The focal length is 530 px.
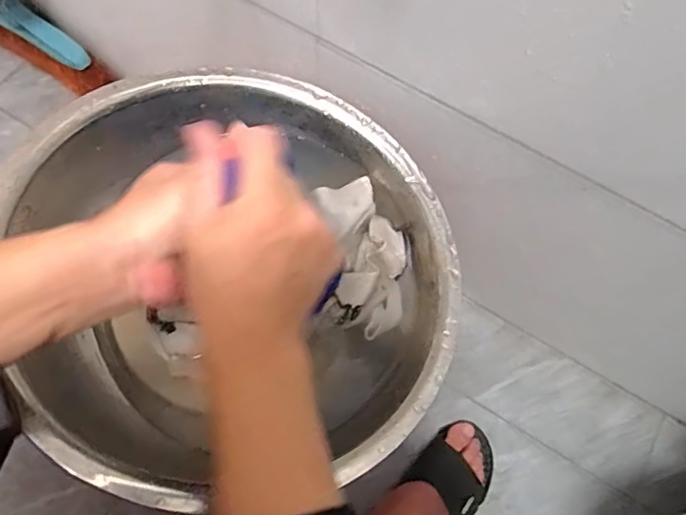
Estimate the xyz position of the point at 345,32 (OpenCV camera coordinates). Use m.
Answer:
(0.002, -0.197, 0.463)

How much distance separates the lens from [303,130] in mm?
539

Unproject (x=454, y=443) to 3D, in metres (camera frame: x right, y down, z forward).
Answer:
(0.150, 0.250, 0.715)

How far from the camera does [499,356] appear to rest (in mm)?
790

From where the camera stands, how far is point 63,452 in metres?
0.34

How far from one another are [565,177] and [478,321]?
36.1 cm

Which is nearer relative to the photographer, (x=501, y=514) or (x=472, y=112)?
(x=472, y=112)

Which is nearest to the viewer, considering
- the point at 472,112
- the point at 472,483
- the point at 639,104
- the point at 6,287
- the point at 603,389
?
the point at 6,287

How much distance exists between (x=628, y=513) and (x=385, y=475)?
323 millimetres

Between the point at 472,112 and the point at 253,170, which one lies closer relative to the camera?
the point at 253,170

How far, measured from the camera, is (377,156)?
20.63 inches

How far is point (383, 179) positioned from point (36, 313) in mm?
339

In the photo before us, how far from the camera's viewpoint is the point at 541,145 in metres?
0.46

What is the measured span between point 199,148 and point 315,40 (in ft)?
0.83

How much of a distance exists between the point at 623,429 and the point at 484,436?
0.20 meters

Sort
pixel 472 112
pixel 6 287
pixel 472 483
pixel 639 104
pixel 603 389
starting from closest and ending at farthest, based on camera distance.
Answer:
pixel 6 287 < pixel 639 104 < pixel 472 112 < pixel 472 483 < pixel 603 389

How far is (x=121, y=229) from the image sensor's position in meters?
0.29

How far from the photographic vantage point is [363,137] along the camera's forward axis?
51.9 cm

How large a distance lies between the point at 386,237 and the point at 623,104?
22.3cm

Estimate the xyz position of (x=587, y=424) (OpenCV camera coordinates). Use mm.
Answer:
(349, 238, 761)

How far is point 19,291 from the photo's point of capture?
274 mm

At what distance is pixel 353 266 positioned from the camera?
0.51 m

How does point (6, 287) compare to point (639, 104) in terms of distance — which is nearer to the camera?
point (6, 287)
